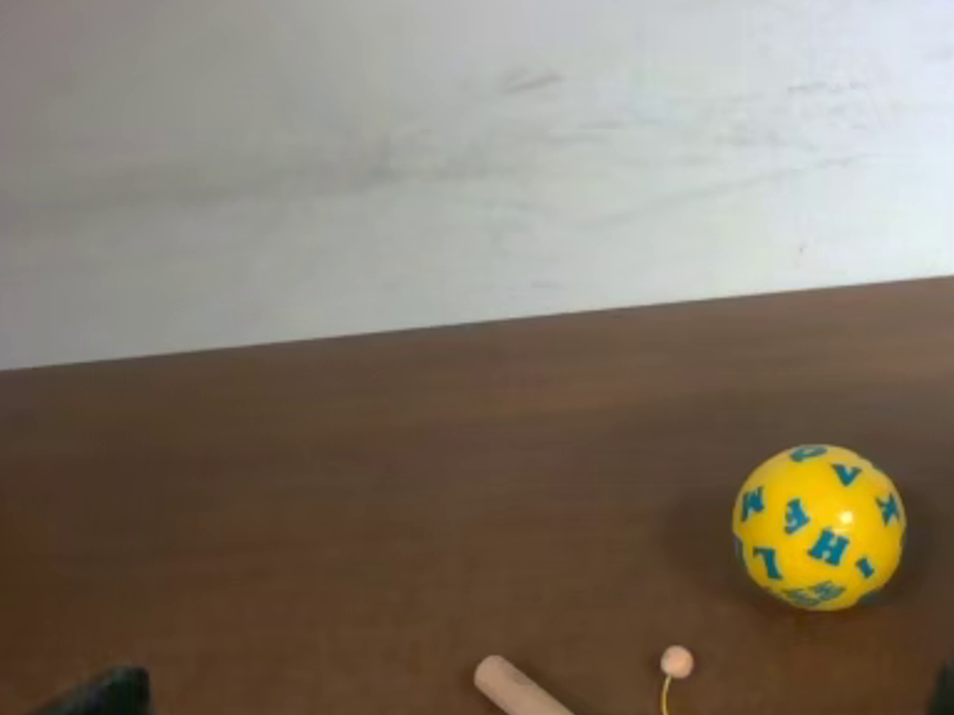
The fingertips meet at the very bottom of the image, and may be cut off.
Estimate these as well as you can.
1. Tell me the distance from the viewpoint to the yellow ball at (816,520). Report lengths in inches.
About 12.4 inches.
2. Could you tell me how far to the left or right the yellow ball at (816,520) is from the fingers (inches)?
Right by 4.0 inches.
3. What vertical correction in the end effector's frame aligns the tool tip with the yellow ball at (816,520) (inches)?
Down by 4.0 inches.
